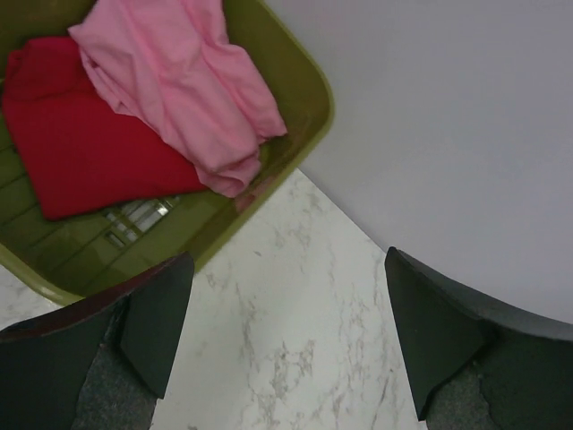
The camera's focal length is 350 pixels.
Sliding the olive-green plastic basket at column 70, row 259 over to the pink cloth at column 159, row 58 would move it in the image in this vertical direction: up.
To reach the olive-green plastic basket at column 70, row 259, the pink cloth at column 159, row 58 would have to move horizontally in the image, toward the left.
The vertical direction in the picture that takes the crimson red cloth t-shirt at column 92, row 157 to the pink cloth at column 159, row 58 is up.
Horizontal centring requires the crimson red cloth t-shirt at column 92, row 157 to move toward the right.
